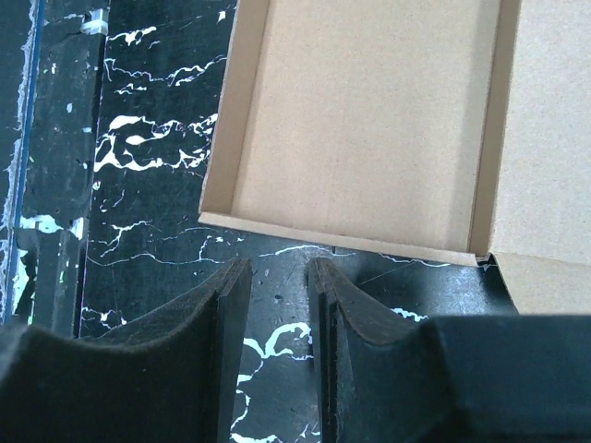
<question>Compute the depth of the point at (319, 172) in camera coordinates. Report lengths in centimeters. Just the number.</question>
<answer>19.8</answer>
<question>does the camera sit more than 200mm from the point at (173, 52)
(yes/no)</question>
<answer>Yes</answer>
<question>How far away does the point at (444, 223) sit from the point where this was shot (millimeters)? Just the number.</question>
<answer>176</answer>
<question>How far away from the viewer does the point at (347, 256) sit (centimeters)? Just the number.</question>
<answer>19.0</answer>
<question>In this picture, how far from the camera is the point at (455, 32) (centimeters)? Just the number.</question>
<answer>18.5</answer>
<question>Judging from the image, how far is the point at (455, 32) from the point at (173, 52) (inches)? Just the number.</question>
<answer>7.0</answer>
